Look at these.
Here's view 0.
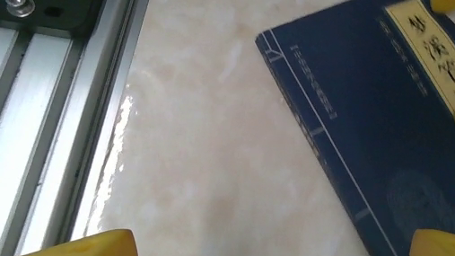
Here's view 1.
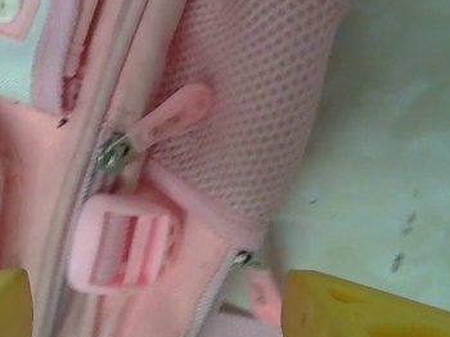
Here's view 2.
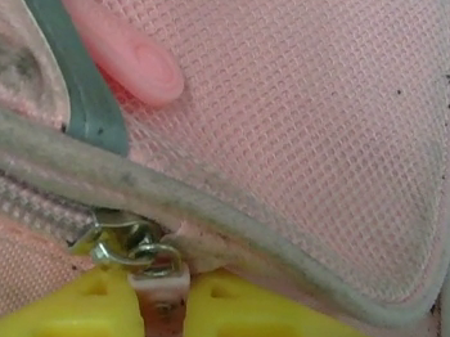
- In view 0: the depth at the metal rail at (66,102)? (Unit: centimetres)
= 18.9
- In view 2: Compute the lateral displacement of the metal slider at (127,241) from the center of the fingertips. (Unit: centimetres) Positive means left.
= +0.5
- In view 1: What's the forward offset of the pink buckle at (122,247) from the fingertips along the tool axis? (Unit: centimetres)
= 6.3
